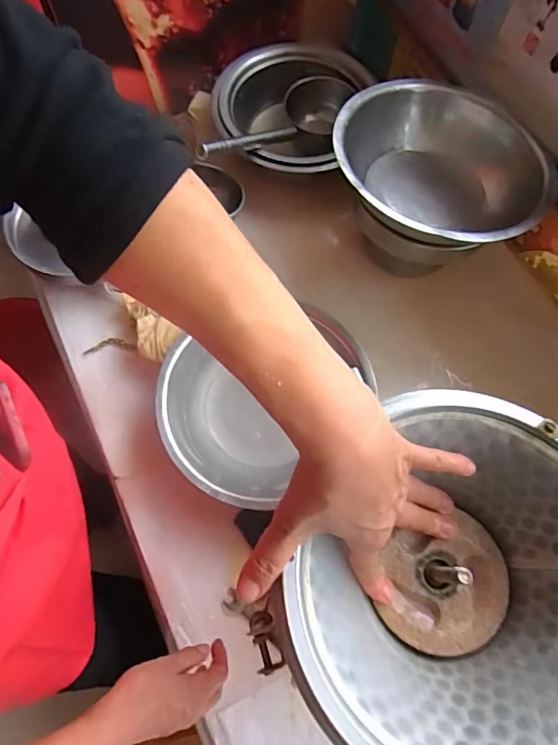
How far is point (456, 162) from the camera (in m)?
0.67
